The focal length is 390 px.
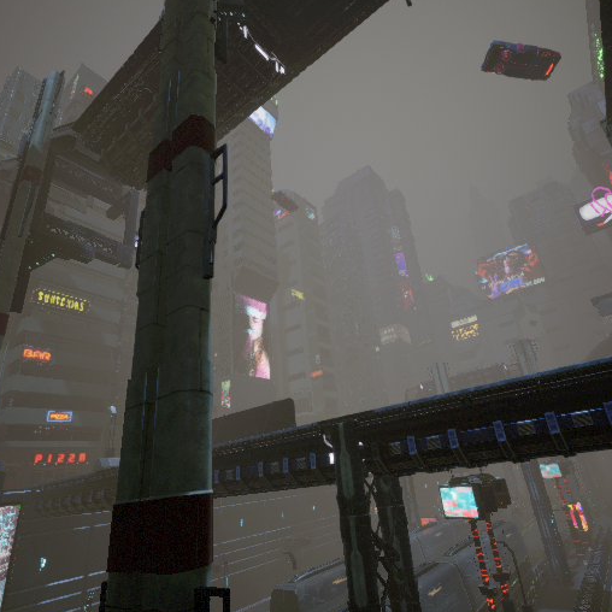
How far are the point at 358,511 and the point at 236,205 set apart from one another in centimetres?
6762

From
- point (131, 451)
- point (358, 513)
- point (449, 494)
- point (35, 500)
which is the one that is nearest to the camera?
point (131, 451)

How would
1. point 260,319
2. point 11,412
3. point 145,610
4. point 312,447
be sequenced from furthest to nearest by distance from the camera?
point 260,319
point 11,412
point 312,447
point 145,610

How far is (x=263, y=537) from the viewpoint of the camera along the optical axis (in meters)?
41.3

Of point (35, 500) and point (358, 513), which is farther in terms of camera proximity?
point (35, 500)

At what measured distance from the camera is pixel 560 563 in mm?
30574

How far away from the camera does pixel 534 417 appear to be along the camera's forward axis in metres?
10.3

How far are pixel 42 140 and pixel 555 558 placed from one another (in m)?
48.6

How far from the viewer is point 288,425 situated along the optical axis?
22386 millimetres

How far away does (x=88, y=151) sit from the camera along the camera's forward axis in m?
23.5

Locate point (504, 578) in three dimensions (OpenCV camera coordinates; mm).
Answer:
(9861, 13567, 18141)

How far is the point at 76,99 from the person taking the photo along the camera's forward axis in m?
54.2

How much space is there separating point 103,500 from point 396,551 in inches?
670

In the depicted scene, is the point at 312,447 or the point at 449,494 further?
the point at 449,494

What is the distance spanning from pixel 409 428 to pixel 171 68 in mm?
13405

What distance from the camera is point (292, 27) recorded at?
58.8 ft

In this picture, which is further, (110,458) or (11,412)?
(11,412)

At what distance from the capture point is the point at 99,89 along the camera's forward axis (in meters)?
57.7

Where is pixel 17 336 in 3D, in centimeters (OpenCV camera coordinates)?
(-2919, 324, 4143)

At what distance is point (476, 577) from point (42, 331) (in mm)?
44197

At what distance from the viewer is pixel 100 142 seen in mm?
23044

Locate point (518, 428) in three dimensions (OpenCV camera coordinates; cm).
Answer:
(581, 335, 1004)

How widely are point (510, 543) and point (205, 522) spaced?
128ft
